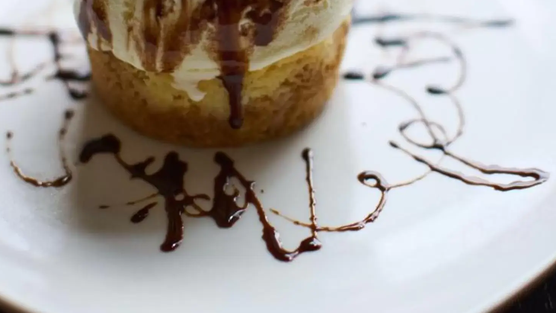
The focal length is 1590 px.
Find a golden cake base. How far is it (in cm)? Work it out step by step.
Position in the image: (209, 116)
Edges: (109, 106), (335, 86)
Size in the image = √((335 − 109)² + (106 − 86)²) = 227 px
Actual size ≈ 5.8 cm
Distance = focal length × actual size ÷ size in the image = 1590 × 5.8 ÷ 227 = 40.6 cm
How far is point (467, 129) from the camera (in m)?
0.413
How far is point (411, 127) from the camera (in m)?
0.414
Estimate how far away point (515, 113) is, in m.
0.416
